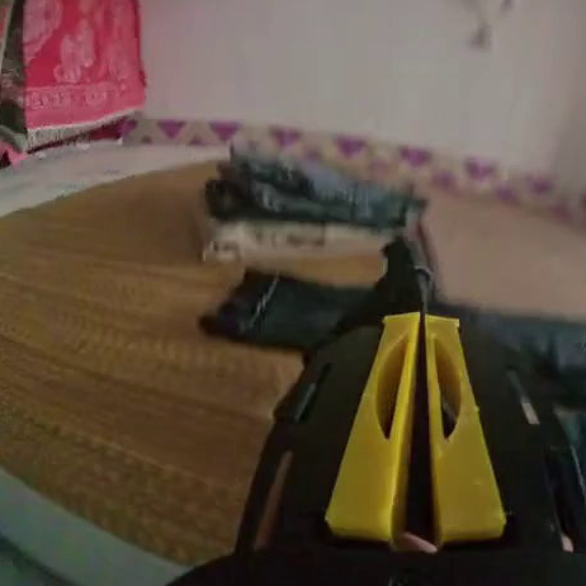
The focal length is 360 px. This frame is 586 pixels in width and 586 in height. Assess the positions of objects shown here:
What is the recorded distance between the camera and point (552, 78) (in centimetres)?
173.5

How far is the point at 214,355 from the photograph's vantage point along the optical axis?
41.5 cm

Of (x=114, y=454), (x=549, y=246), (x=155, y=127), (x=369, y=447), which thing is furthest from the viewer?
(x=155, y=127)

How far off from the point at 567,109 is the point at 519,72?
44.5cm

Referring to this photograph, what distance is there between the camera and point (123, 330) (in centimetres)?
45.2

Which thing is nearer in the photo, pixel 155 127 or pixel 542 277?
pixel 542 277

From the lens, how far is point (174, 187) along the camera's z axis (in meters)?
1.218

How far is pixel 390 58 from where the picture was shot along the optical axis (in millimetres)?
2025

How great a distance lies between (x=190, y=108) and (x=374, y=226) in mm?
2311

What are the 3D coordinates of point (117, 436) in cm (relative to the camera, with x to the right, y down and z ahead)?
(-16.7, 12.2, 30.2)

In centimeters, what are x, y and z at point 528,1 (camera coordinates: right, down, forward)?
(132.9, -201.0, 155.7)

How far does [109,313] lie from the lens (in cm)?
48.3

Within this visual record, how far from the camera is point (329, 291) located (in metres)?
0.554

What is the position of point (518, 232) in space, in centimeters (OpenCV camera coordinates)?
(89.2, -26.2, 123.6)

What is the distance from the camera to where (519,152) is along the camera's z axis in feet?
6.685

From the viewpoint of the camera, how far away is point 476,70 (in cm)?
189.4

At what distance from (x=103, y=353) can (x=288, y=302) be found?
250 mm

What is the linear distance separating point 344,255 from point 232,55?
227.3 centimetres

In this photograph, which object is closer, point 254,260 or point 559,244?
point 254,260

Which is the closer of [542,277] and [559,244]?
[542,277]

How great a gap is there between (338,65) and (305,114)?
39.8 cm

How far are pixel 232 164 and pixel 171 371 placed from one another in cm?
52.3

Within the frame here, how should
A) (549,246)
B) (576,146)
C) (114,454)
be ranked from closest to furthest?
(114,454)
(549,246)
(576,146)
